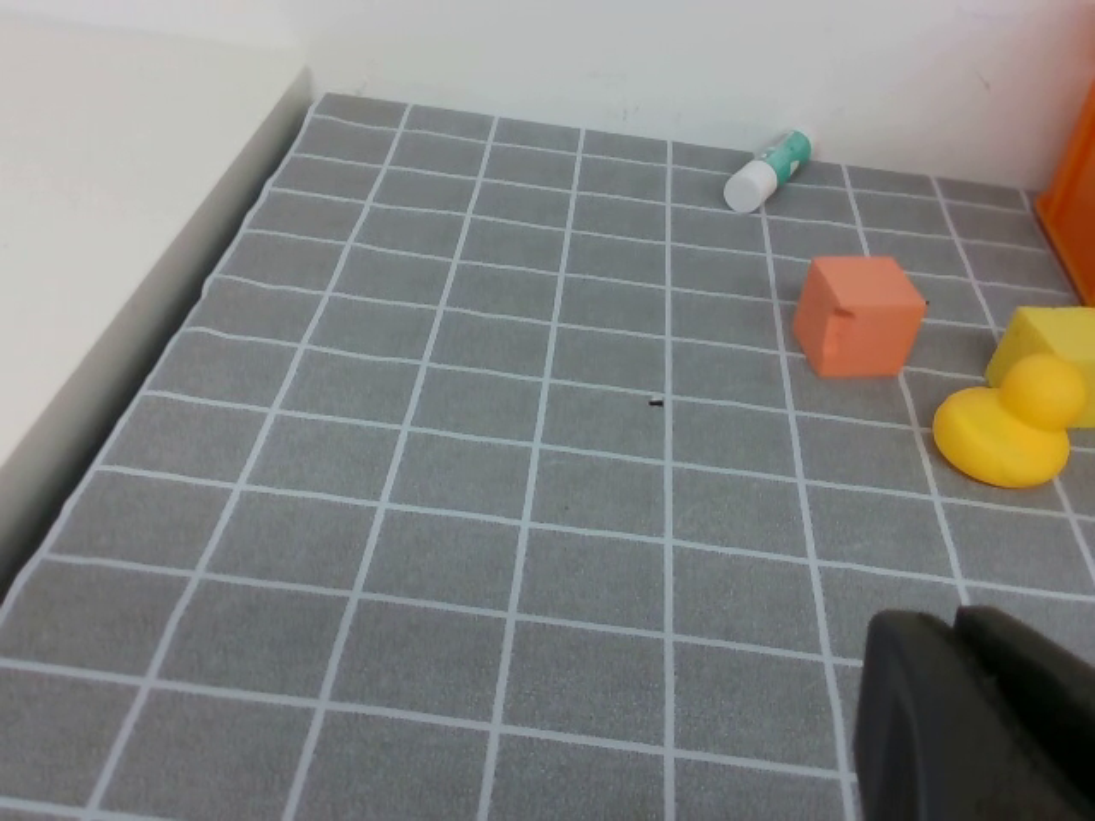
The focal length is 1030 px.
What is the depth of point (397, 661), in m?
0.301
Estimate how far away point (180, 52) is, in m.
0.574
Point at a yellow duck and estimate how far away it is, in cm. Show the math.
Position in the image: (1001, 435)
Opposite edges: (998, 388), (1046, 481)
Size in the image = sqrt((1046 - 998)^2 + (481 - 388)^2) = 105 px
True size ≈ 3.7 cm
Depth = focal length * true size / size in the image = 1030 * 3.7 / 105 = 36.3 cm
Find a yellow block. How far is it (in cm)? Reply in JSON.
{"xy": [1063, 332], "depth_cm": 39.8}
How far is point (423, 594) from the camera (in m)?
0.320
